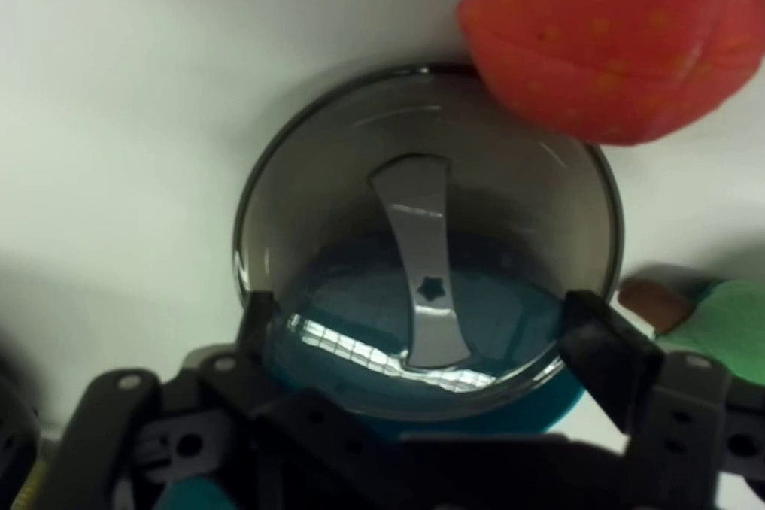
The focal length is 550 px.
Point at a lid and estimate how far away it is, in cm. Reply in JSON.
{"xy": [429, 217], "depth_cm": 14.4}
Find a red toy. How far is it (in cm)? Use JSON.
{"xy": [616, 50], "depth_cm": 9.3}
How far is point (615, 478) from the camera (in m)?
0.078
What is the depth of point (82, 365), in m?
0.236
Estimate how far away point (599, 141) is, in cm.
10.7
